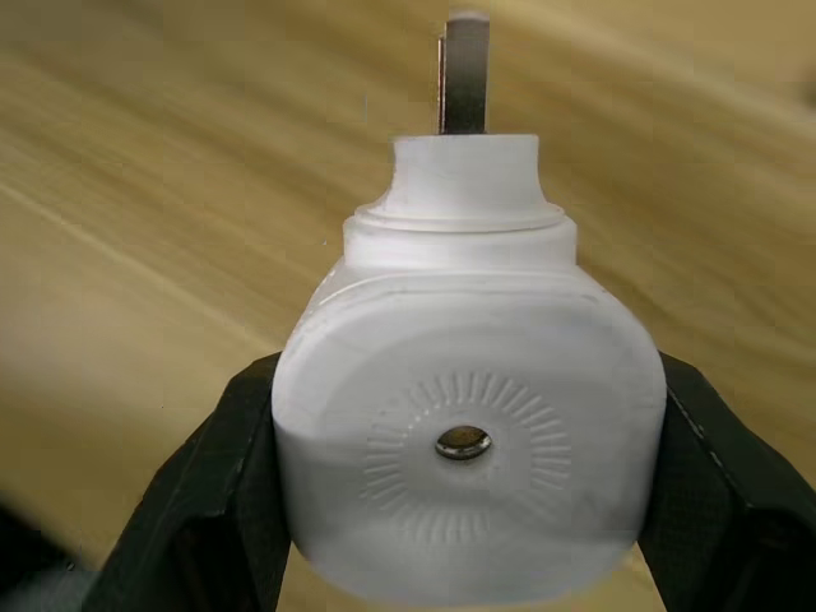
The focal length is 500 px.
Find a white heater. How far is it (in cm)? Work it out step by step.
Position in the image: (466, 446)
Opposite edges: (335, 267), (660, 424)
Size in pixels = √((660 - 335)² + (424 - 267)²) = 361 px
Real size ≈ 5.3 cm
Depth = focal length × real size / size in pixels = 500 × 5.3 / 361 = 7.3 cm
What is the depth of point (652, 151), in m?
0.159
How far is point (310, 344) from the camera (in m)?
0.066
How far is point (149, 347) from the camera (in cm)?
17.3
